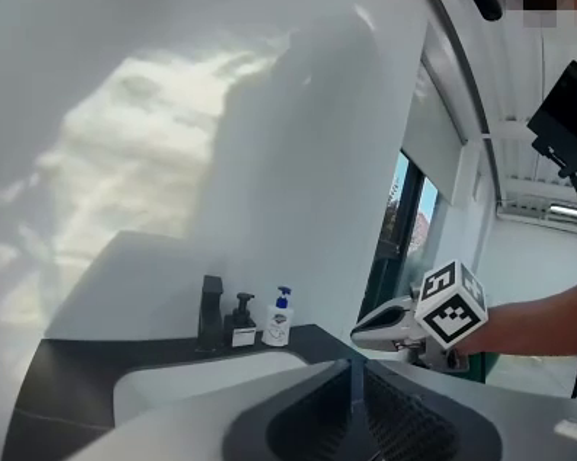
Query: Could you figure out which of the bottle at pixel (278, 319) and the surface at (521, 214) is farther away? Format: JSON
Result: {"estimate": "surface at (521, 214)"}
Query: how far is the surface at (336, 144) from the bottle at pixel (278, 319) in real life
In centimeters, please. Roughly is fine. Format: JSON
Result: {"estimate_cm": 59}
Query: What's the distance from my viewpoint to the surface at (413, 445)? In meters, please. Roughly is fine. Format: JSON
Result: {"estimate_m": 0.05}
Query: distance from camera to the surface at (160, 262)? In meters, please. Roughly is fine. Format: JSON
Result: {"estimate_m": 0.51}
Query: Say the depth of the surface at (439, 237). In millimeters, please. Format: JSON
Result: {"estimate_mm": 2057}
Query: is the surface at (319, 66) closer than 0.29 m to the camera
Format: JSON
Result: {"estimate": false}
